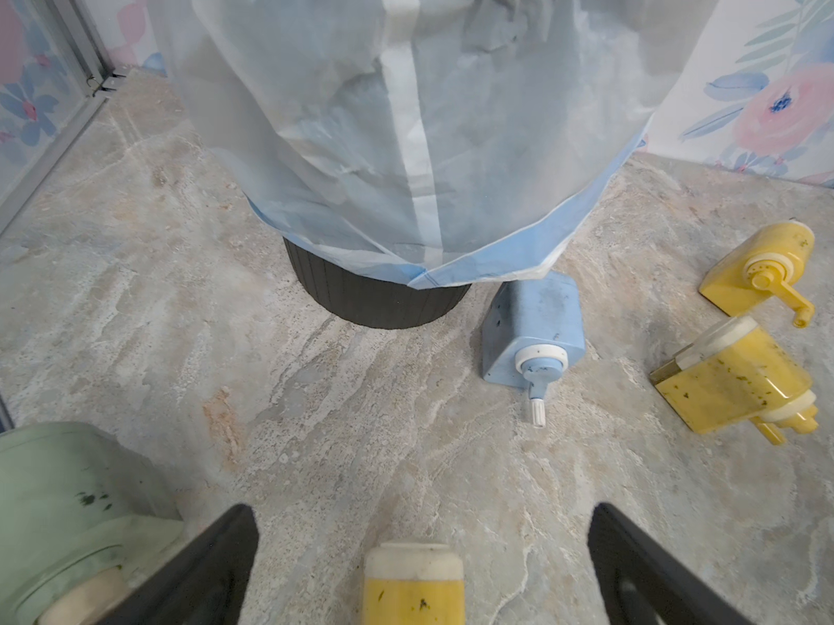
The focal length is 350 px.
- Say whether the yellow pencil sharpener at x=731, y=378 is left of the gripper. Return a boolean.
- false
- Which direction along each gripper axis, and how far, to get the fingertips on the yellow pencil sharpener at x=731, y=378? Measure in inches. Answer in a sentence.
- Move 9.3 inches to the right, 2.9 inches down and 6.2 inches forward.
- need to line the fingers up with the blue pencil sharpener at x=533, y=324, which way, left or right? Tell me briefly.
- I'm going with right.
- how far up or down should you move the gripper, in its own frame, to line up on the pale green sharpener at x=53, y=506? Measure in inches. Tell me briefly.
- Move 1.5 inches down.
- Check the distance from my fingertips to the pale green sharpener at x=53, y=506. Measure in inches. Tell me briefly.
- The pale green sharpener at x=53, y=506 is 6.2 inches away.
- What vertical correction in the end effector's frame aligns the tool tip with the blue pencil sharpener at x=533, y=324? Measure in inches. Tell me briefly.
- The gripper should go 0.9 inches down.
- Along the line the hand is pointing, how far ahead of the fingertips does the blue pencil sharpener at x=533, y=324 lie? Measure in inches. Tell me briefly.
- Approximately 5.9 inches.
